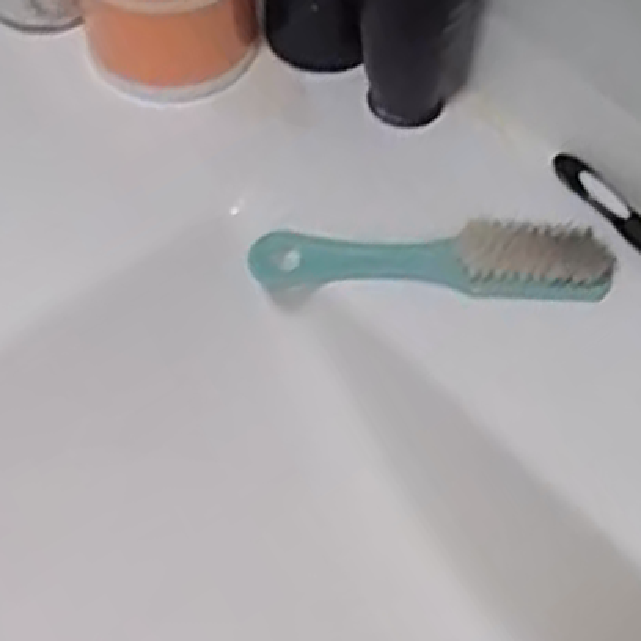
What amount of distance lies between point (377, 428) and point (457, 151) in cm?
14.6

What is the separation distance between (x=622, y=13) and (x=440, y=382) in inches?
7.32

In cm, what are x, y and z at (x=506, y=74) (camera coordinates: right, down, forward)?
(8.9, -11.7, 58.0)

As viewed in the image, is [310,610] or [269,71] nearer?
[310,610]

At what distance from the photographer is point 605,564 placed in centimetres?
51.9

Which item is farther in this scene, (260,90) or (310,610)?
(260,90)

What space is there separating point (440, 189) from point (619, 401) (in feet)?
0.481

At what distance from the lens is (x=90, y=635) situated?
0.543 meters

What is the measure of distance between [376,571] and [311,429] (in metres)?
0.071

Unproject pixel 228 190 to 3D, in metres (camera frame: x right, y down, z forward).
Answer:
(-0.043, -0.061, 0.578)

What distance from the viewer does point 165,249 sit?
55.8 cm

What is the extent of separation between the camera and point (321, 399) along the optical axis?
55.1 cm

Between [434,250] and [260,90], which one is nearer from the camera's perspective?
[434,250]

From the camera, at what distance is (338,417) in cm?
55.0

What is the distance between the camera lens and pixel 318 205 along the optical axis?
59.7 cm

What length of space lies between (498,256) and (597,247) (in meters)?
0.044

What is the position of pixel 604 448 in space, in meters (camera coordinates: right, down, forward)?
(0.123, 0.056, 0.521)

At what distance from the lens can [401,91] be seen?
1.940 feet

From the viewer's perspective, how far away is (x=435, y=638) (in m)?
0.542

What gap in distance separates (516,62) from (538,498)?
20.7 centimetres

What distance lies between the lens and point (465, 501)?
1.777 feet
